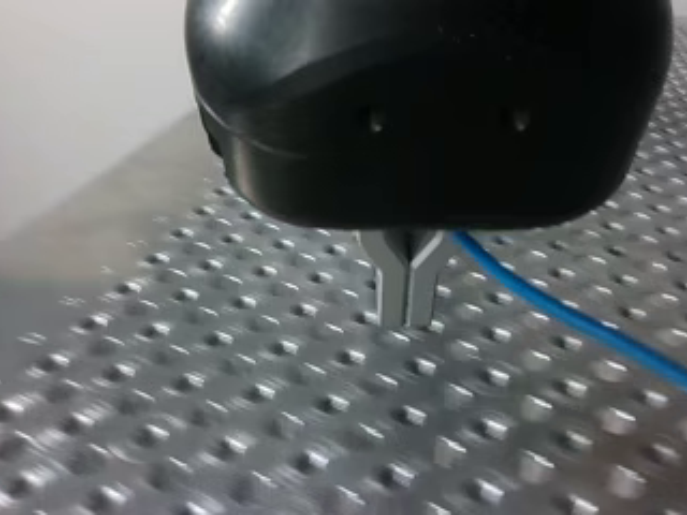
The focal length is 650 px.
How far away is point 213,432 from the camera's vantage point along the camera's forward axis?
0.524 ft

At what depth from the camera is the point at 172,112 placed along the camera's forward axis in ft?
4.31

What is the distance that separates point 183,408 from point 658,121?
0.31 meters

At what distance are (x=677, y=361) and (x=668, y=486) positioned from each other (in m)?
0.05

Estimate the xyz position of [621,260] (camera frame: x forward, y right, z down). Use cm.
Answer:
(23.0, 9.8, 0.1)

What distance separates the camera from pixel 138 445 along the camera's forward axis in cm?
15.6

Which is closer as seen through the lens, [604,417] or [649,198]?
[604,417]

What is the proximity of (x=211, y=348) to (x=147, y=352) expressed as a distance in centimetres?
1.8

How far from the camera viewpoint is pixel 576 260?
9.06 inches

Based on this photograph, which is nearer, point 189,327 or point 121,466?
point 121,466

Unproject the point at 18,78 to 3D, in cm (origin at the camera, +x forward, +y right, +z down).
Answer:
(136.7, -66.5, -36.6)

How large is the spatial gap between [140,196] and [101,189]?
0.02m

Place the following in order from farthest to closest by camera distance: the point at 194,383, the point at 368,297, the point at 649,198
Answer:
the point at 649,198, the point at 368,297, the point at 194,383

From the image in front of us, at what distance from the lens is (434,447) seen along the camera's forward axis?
0.15 m

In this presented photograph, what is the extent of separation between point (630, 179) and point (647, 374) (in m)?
0.14

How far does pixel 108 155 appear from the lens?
4.608ft

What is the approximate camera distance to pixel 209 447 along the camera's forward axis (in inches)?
6.12

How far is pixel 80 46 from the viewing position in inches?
50.91

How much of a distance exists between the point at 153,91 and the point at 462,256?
1191mm

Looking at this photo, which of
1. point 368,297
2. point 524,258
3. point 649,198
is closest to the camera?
point 368,297

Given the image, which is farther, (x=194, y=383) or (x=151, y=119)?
(x=151, y=119)

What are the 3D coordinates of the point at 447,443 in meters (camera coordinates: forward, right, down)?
(0.156, 0.025, 0.045)

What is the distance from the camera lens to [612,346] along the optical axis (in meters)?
0.19
